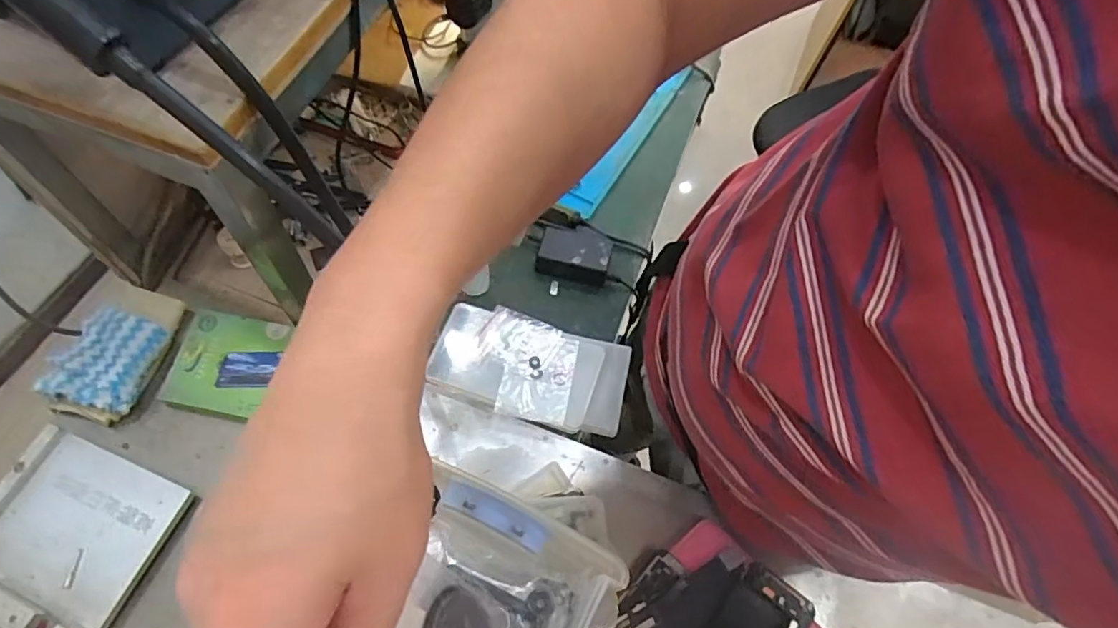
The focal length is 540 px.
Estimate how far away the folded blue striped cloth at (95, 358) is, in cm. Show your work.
Edge pixels: (122, 308), (63, 412)
Real span ≈ 12.3 cm
Span in pixels = √((122 − 63)² + (412 − 308)²) = 120 px
Depth = focal length × real span ÷ span in pixels = 540 × 12.3 ÷ 120 = 55.4 cm
